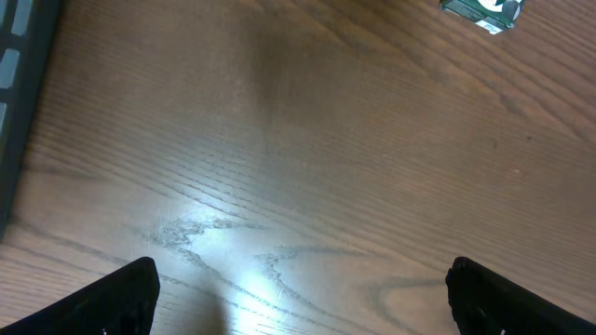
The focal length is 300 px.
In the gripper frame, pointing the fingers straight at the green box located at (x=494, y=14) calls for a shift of 167 millimeters to the right and 78 millimeters up.
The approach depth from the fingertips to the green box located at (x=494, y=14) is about 220 millimeters.
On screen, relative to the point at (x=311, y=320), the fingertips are higher.
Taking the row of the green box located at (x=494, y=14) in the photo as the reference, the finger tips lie below it.
